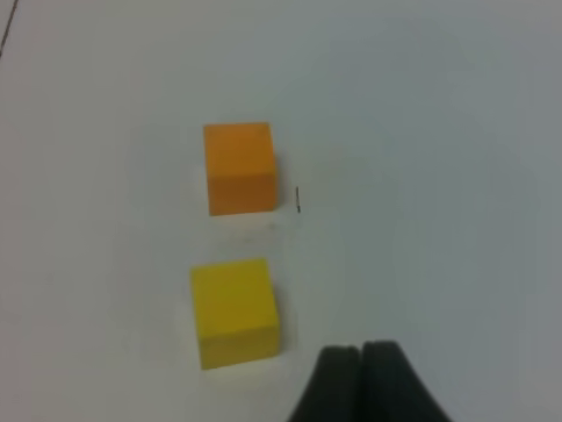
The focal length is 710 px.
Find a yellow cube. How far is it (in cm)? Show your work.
Pixel: (233, 312)
Edge pixels: (230, 262), (242, 363)
Span in pixels = √((242 - 230)² + (363 - 262)²) = 102 px
Real span ≈ 5.5 cm
Depth = focal length × real span / span in pixels = 710 × 5.5 / 102 = 38.3 cm
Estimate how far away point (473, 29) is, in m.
0.596
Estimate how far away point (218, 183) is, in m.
0.414
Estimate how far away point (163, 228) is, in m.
0.436
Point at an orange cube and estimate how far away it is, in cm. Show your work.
Pixel: (239, 166)
Edge pixels: (238, 125), (244, 213)
Span in pixels = √((244 - 238)² + (213 - 125)²) = 88 px
Real span ≈ 5.5 cm
Depth = focal length × real span / span in pixels = 710 × 5.5 / 88 = 44.4 cm
